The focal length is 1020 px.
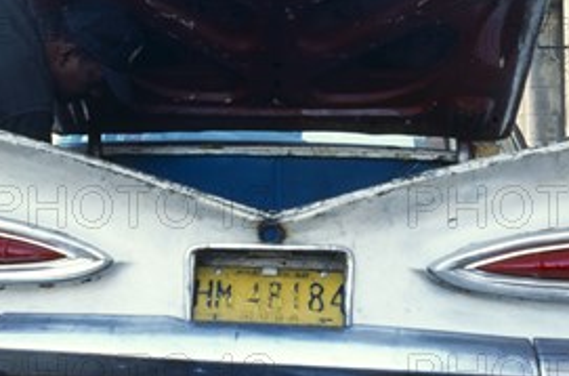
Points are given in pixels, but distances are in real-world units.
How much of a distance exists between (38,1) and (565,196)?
208cm

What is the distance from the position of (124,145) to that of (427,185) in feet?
6.46

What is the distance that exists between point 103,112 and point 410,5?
1.37 metres

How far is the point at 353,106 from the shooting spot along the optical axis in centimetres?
452

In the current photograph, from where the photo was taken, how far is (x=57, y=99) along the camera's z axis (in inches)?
158

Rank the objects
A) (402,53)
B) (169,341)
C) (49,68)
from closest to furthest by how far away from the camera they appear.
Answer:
1. (169,341)
2. (49,68)
3. (402,53)

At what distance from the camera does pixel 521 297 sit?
265cm

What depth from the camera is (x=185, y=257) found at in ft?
8.76

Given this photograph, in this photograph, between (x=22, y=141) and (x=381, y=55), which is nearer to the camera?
(x=22, y=141)

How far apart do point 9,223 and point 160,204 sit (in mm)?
411

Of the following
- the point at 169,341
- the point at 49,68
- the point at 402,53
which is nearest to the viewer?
the point at 169,341

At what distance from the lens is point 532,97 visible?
62.7ft

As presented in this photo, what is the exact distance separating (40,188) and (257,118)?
2002 millimetres

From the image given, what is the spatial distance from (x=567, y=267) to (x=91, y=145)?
7.48 feet

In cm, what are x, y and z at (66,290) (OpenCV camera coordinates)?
(-58, 27, 266)

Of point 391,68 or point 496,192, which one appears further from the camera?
point 391,68

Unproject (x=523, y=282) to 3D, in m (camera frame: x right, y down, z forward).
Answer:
(0.61, 0.24, 2.65)

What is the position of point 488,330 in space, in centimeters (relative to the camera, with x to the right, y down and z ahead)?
(52, 37, 264)

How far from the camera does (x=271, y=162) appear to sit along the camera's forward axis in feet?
14.0

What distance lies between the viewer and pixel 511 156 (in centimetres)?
263

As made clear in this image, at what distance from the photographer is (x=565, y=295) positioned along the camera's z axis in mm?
2644

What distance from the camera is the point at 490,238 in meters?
2.69

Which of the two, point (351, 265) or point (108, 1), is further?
point (108, 1)
